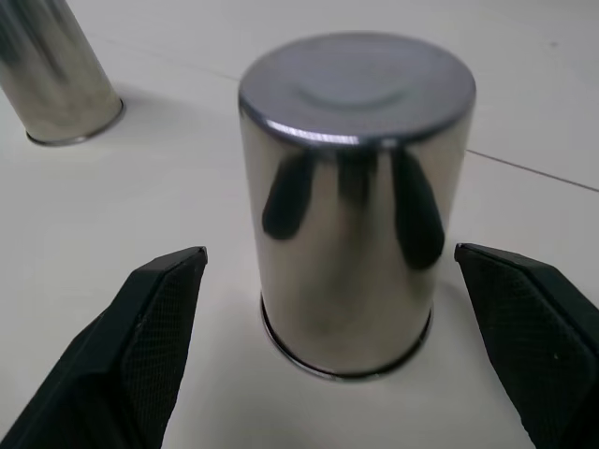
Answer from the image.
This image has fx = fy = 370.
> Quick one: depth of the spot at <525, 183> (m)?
approx. 0.171 m
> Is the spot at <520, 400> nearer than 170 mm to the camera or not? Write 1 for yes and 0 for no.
1
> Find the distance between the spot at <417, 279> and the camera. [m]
approx. 0.100 m
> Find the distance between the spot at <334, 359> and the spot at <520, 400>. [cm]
approx. 5.2 cm
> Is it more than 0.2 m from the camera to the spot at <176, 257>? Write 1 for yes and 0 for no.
0
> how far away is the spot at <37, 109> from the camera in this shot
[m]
approx. 0.217 m
